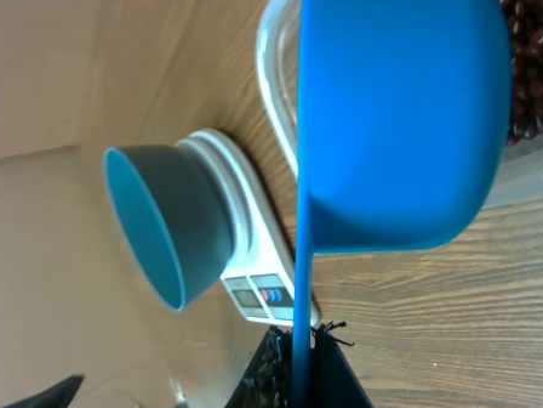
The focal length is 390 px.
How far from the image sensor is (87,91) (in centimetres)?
80.6

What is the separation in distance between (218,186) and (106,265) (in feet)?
2.873

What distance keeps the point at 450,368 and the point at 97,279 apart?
1.030 metres

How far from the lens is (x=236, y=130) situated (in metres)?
0.386

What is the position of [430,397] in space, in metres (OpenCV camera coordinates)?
(0.120, 0.146, 0.283)

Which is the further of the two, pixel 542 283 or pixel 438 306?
pixel 438 306

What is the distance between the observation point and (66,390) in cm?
44.2

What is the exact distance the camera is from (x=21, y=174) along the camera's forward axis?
103.8 centimetres

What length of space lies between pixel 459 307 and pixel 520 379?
5.1 cm

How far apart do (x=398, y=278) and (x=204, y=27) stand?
28.4cm

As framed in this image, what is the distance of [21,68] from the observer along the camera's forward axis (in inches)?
25.35

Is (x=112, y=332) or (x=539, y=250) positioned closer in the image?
(x=539, y=250)

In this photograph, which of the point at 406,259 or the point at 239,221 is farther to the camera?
the point at 239,221

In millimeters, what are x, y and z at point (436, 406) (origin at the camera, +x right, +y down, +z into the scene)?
(124, 151, 281)

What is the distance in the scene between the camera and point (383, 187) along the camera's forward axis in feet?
0.288

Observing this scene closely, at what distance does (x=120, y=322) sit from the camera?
111.2cm

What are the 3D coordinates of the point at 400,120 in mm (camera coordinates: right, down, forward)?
(29, -19, 87)

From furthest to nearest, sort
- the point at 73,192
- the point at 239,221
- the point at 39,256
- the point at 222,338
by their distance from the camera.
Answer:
the point at 73,192
the point at 39,256
the point at 222,338
the point at 239,221

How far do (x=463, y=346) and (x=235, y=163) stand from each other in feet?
0.777

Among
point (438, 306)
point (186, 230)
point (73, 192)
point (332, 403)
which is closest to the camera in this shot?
point (332, 403)

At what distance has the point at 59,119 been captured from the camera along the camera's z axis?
34.23 inches

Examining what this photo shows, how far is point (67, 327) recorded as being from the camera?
1.045 metres

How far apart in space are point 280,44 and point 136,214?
32.2 cm
